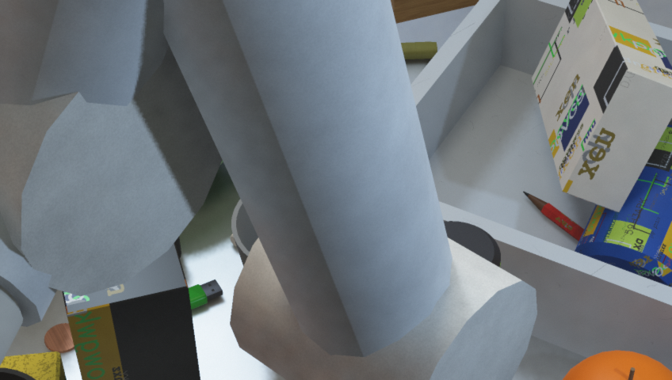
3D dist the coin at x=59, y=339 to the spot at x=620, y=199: 14.6 inches.
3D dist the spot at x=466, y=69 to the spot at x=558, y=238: 6.0 inches.
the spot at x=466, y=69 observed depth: 39.1 inches.
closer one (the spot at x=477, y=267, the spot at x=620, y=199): The spot at x=477, y=267.
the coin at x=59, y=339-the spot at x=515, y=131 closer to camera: The coin at x=59, y=339.
